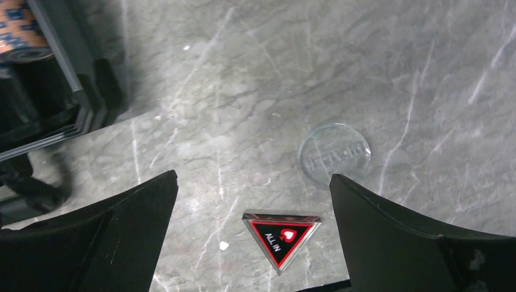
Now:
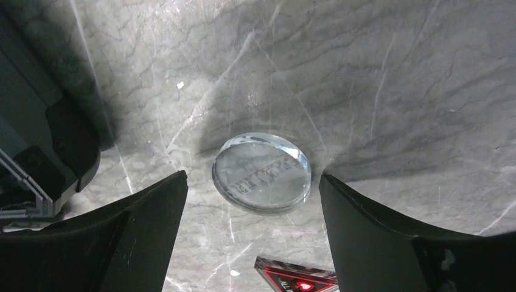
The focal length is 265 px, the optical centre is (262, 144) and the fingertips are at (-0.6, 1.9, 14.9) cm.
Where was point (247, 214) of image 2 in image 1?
[233, 160]
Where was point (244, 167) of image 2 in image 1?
[231, 105]
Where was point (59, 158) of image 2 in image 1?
[99, 91]
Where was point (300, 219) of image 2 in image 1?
[275, 156]
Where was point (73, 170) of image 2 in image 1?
[106, 104]
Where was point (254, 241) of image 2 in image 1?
[240, 193]
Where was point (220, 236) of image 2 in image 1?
[210, 195]
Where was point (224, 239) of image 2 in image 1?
[214, 197]
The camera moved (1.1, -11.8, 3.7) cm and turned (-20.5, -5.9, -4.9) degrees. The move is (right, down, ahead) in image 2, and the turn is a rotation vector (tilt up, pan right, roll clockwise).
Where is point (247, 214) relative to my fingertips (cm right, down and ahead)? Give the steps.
Match in image 1: (233, 160)
Lens distortion: small
Corrected for the turn = (233, 160) rotated by (20.5, 5.9, 4.9) degrees = (263, 61)
Disparity in y = 61 − 214 = -153 px
Pixels from centre = 61 − 144 = -83 px
Depth = (focal length × move down − pixels from centre × move ahead) / disparity = (265 × (-11.8) − (-83) × 3.7) / (-153) = (-3127 − (-307.1)) / (-153) = -2819.9 / (-153) = 18.4 cm
Right of the camera = (x − centre x) × depth / focal length = (247 − 262) × 18.4 / 265 = -1.0 cm
Down from the camera = (y − centre y) × depth / focal length = (214 − 144) × 18.4 / 265 = 4.9 cm
From the fingertips = (right, down, depth) − fingertips = (-1.0, 4.9, 18.4) − (-0.6, 1.9, 14.9) = (-0.4, 3.0, 3.5) cm
Between the fingers? no
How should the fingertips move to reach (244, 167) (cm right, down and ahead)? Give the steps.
Match in image 1: (231, 105)
Lens distortion: small
Corrected for the turn = (231, 105) rotated by (20.5, 5.9, 4.9) degrees = (265, -3)
Disparity in y = -3 − 167 = -170 px
Pixels from centre = -3 − 144 = -147 px
Depth = (focal length × move down − pixels from centre × move ahead) / disparity = (265 × (-11.8) − (-147) × 3.7) / (-170) = (-3127 − (-543.9)) / (-170) = -2583.1 / (-170) = 15.2 cm
Right of the camera = (x − centre x) × depth / focal length = (244 − 262) × 15.2 / 265 = -1.0 cm
Down from the camera = (y − centre y) × depth / focal length = (167 − 144) × 15.2 / 265 = 1.3 cm
From the fingertips = (right, down, depth) − fingertips = (-1.0, 1.3, 15.2) − (-0.6, 1.9, 14.9) = (-0.4, -0.6, 0.3) cm
Between the fingers? maybe
